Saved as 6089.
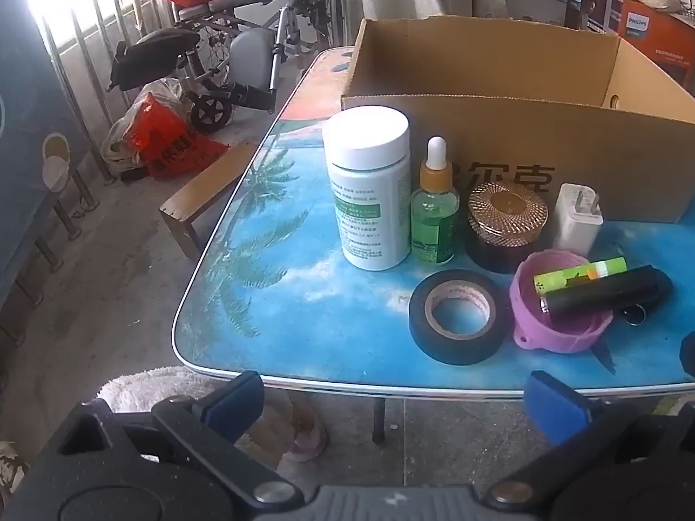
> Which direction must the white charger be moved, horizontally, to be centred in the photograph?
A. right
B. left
B.
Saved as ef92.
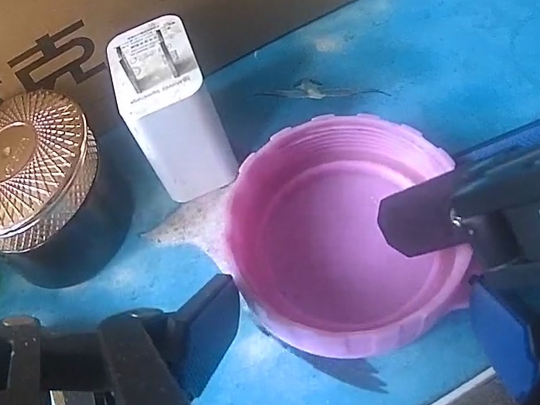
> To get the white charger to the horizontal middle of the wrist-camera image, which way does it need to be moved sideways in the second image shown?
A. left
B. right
B.
